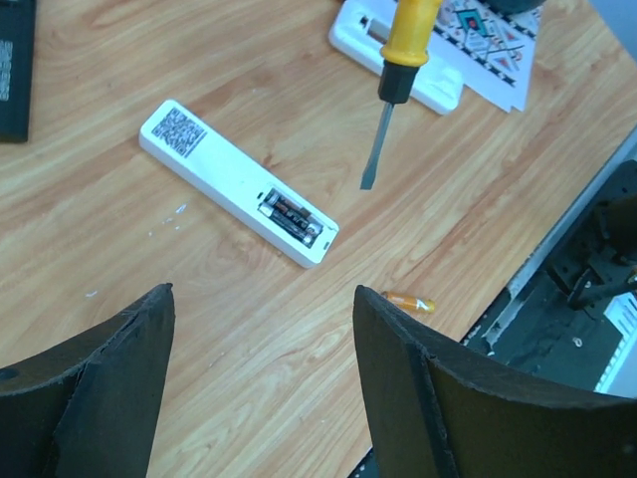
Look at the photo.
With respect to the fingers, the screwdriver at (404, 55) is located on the right.
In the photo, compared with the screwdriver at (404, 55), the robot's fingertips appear lower.
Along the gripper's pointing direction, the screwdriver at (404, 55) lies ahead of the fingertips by 7.6cm.
